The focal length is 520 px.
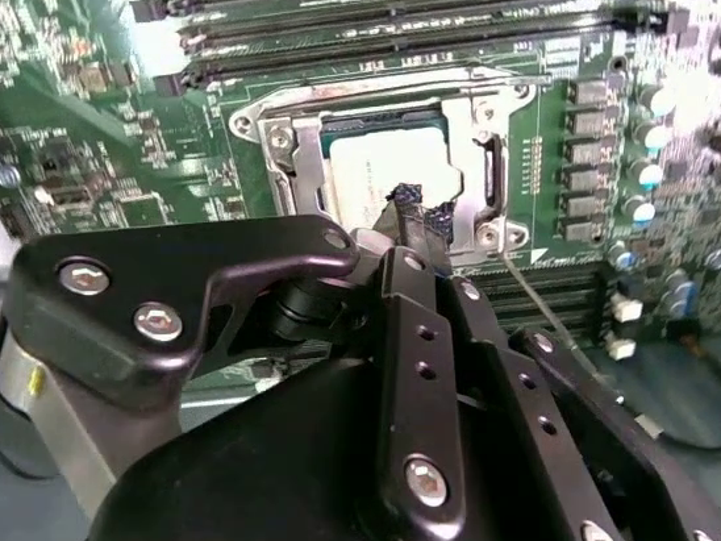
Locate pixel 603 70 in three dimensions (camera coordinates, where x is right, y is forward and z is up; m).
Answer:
(0.080, 0.168, 0.066)

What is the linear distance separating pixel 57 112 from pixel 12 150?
0.077 feet

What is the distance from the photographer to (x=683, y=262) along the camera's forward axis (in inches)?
8.22

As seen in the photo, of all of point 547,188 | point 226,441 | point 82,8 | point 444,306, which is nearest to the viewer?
point 226,441

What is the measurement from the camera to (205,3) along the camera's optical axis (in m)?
0.153

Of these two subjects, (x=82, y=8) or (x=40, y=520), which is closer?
(x=82, y=8)

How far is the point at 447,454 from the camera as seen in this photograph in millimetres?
68

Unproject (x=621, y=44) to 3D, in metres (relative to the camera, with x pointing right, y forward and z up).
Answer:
(0.084, 0.164, 0.073)

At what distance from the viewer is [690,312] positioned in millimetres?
222

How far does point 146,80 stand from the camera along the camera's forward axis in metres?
0.169

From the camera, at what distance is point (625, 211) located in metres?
0.194

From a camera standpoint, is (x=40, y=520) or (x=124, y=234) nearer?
(x=124, y=234)

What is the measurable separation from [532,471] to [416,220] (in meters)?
0.089

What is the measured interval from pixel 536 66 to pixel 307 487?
0.153 meters

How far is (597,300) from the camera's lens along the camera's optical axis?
0.209 metres

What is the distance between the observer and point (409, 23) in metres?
0.158

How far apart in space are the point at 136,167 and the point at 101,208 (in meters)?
0.023

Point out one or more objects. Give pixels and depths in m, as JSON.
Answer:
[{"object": "cpu", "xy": [378, 166], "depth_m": 0.177}]
